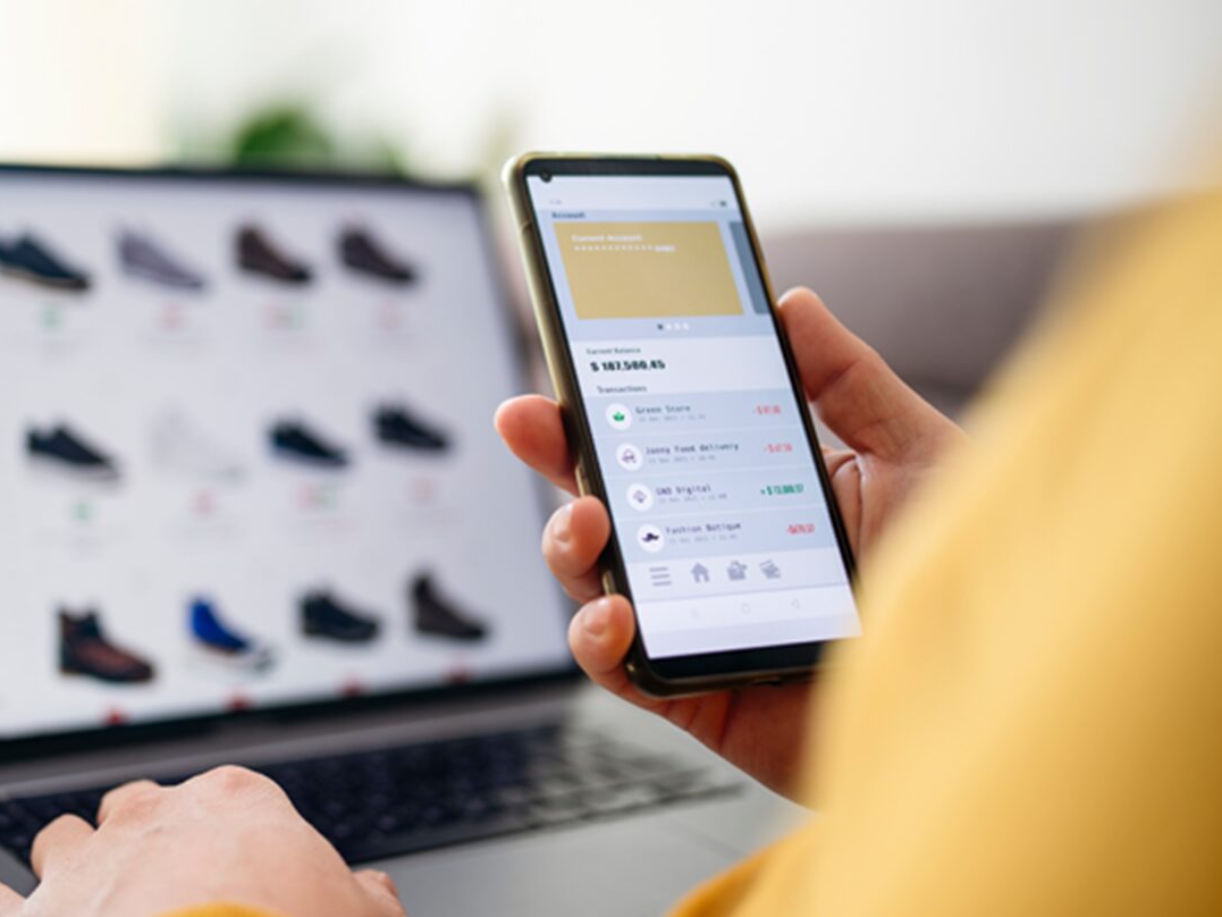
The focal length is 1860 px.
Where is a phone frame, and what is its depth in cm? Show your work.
Location: (582, 437)
Edge pixels: (572, 153), (738, 686)
Size in the image = √((738 − 572)² + (686 − 153)²) = 558 px
Physical size ≈ 15.4 cm
Distance from the camera = focal length × physical size ÷ size in the image = 1860 × 15.4 ÷ 558 = 51.3 cm
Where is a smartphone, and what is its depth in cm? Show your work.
Location: (685, 418)
Edge pixels: (603, 158), (768, 681)
Size in the image = √((768 − 603)² + (681 − 158)²) = 548 px
Physical size ≈ 15.6 cm
Distance from the camera = focal length × physical size ÷ size in the image = 1860 × 15.6 ÷ 548 = 52.9 cm
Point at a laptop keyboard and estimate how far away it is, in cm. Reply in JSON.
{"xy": [426, 792], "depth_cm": 59.7}
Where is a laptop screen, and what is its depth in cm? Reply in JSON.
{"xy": [133, 444], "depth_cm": 67.7}
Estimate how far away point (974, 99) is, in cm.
99.2
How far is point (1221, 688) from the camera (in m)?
0.32
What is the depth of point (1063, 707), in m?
0.33
